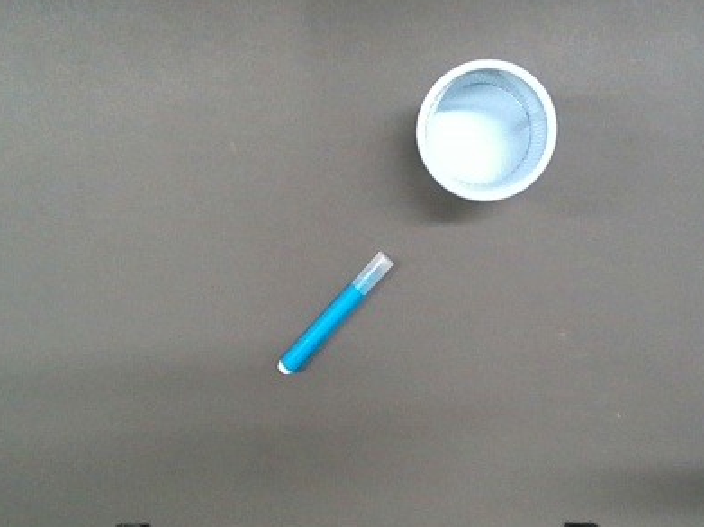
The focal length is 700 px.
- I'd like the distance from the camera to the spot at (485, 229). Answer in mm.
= 561
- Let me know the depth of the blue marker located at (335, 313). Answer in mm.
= 573
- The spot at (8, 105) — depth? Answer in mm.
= 592
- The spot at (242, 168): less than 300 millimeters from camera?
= No
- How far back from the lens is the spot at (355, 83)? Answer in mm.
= 555
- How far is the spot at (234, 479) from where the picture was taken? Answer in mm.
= 624
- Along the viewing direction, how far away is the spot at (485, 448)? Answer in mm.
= 591
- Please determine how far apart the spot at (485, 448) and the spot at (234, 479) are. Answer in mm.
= 226
